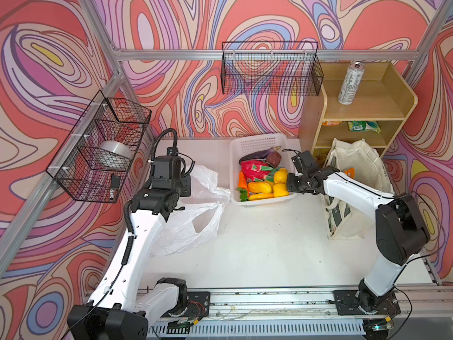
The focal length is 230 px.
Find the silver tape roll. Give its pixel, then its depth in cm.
(118, 147), 74.9 cm
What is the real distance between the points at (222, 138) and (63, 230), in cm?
78.4
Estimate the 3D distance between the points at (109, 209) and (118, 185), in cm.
24.7
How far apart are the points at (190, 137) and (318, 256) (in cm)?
86.0
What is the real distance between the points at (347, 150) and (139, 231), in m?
0.754
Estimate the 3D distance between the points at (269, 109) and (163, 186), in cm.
74.2
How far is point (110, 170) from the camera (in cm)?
76.0
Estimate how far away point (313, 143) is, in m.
0.957
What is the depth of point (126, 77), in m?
0.988
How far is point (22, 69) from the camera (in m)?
0.566
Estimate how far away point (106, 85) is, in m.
0.890
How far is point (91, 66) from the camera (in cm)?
81.4
